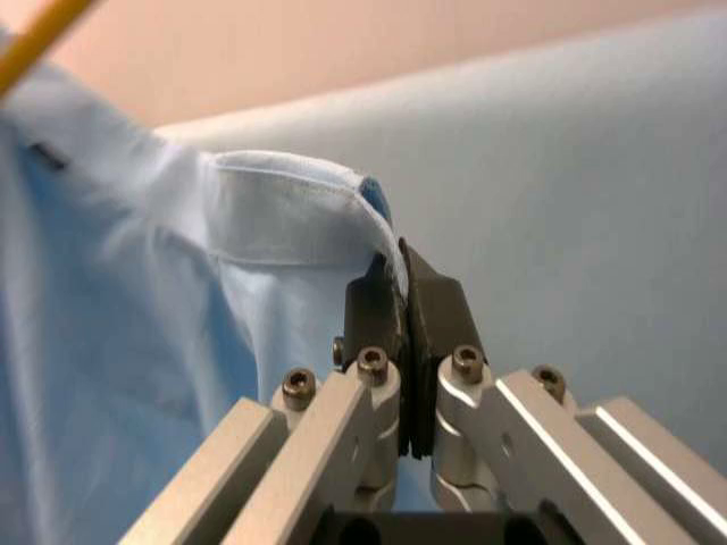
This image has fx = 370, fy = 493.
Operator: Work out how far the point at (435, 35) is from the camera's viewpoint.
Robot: About 52.8 cm
